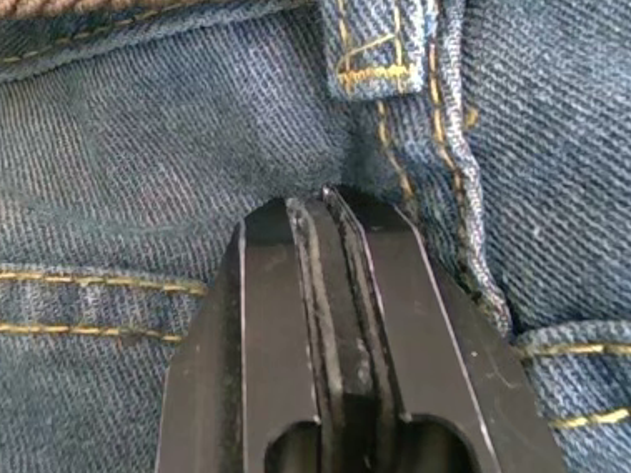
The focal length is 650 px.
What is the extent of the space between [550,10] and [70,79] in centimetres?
7.3

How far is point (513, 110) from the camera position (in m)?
0.082

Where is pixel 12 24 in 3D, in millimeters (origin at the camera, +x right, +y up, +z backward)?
(-51, 35, -101)

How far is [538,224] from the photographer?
0.084 m

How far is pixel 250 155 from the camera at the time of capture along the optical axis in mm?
97

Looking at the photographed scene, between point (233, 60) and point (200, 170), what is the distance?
1.8 cm

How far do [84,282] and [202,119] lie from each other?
31 mm

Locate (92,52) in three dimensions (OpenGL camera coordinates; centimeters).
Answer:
(-3.6, 3.0, -9.9)

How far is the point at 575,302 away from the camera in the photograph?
0.081m

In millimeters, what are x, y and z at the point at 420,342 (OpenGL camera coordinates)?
(10, -10, -65)

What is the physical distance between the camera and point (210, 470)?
0.057 meters

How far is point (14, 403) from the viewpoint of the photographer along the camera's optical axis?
95 millimetres

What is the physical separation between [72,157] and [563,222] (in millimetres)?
74

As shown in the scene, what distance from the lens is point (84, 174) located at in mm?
103

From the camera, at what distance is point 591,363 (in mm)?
80

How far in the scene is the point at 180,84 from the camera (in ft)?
0.319

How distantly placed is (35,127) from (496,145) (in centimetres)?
7.3
